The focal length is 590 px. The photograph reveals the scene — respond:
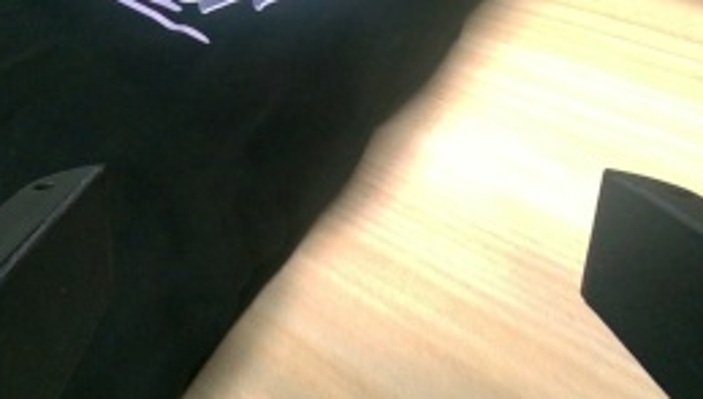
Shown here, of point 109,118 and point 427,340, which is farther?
point 109,118

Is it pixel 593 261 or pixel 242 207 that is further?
pixel 242 207

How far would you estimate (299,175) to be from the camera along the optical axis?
0.518 ft

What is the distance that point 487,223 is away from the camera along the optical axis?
0.488ft

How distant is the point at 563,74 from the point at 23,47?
0.581 ft

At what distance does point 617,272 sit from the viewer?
0.314 ft

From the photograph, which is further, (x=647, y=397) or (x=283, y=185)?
(x=283, y=185)

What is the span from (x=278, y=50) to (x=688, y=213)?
120 mm

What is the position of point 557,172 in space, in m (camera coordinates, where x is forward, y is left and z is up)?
(0.153, -0.051, 0.007)

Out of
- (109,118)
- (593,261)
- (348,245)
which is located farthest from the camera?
(109,118)

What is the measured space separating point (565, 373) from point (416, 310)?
1.30 inches

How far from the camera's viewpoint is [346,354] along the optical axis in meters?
0.138

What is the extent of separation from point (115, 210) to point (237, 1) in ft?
0.262

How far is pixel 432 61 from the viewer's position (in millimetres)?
172

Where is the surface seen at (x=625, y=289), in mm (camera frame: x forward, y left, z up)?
(94, -41, -13)

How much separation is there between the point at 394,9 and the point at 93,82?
0.324 feet

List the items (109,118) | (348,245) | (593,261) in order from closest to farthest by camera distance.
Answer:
(593,261) → (348,245) → (109,118)

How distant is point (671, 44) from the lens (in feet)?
0.548

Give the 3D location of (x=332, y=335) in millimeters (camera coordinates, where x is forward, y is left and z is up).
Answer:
(140, 5, -31)

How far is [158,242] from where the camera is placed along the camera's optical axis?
154mm

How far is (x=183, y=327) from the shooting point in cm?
14.4

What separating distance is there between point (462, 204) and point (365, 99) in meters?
0.040

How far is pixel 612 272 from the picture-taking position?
0.319 feet
